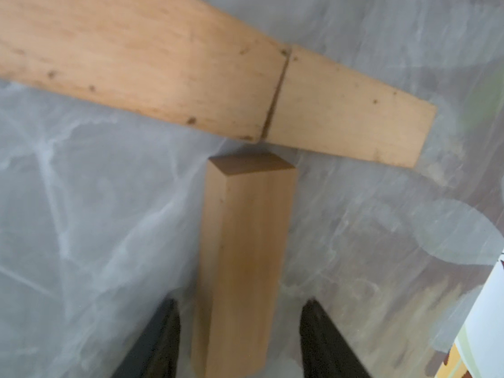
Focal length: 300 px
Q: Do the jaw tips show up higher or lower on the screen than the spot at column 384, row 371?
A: Higher.
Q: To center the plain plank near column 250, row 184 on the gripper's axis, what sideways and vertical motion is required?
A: 0.1 in to the right, then 1.6 in up.
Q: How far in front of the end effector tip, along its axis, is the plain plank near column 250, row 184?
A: 0.3 in.
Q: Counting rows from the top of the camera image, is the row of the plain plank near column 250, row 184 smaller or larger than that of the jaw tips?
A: Smaller.
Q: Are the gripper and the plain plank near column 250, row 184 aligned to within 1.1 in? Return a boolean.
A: False
